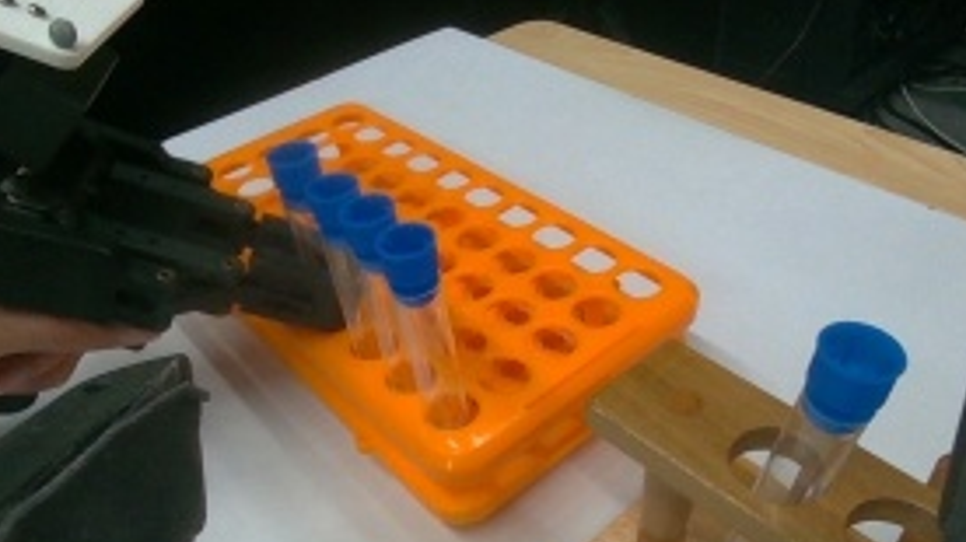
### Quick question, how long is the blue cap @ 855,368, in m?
0.021 metres

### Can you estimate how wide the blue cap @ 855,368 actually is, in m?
0.015 metres

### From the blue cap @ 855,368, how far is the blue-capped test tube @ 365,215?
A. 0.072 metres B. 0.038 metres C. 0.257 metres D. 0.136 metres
D. 0.136 metres

